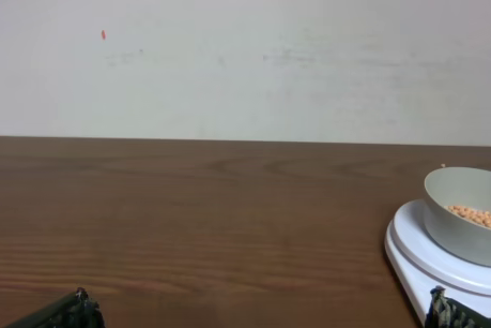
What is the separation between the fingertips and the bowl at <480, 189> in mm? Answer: 357
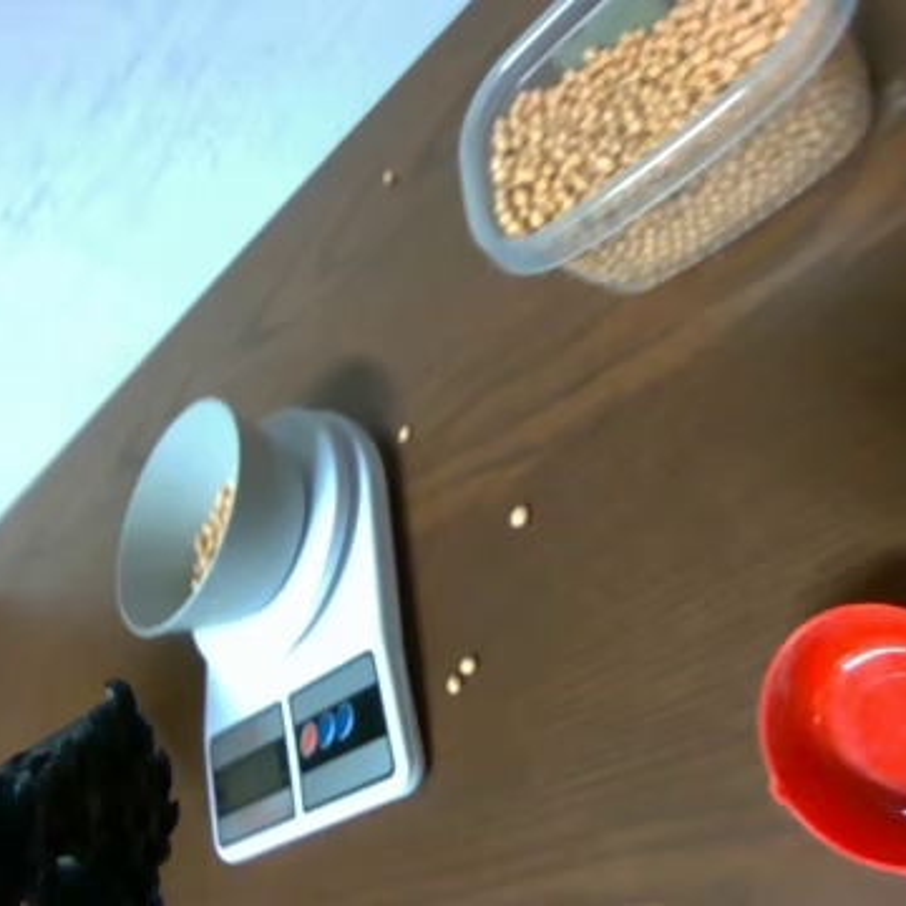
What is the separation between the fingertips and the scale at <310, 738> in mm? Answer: 324
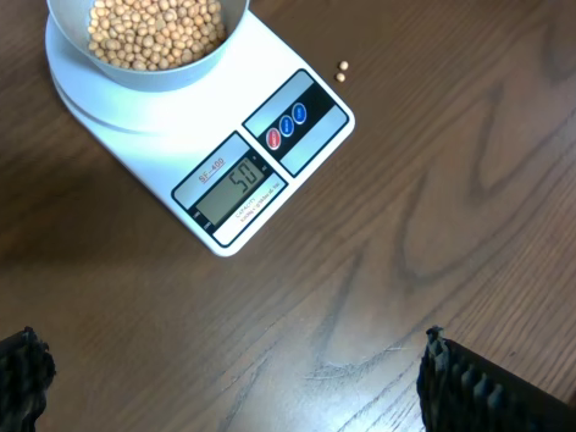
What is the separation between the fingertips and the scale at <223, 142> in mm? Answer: 209
